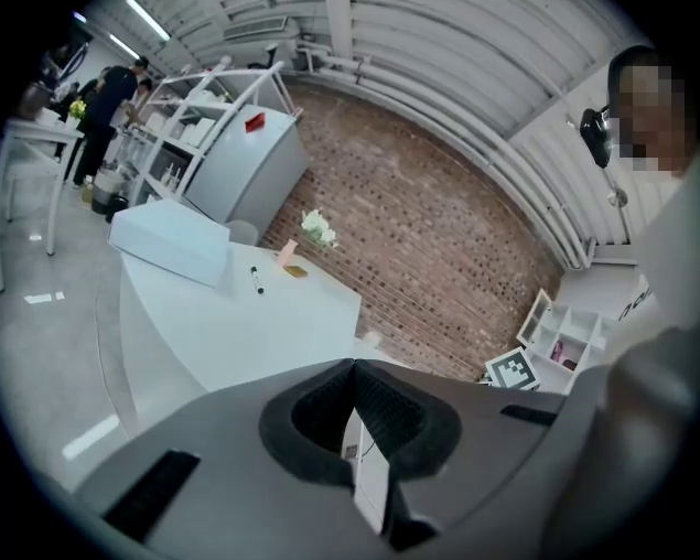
### Locate a brick wall and estimate the distance from the camera (m).
(438, 250), 1.42 metres

### Locate a white table and estimate the distance from the camera (m).
(272, 327), 0.32 metres

### Estimate depth: the black marker.
0.45 metres

### need distance pixel (499, 283) to pixel (386, 310)
1.29 metres

### Estimate the distance that separates pixel (434, 233) and pixel (238, 283).
1.55 metres

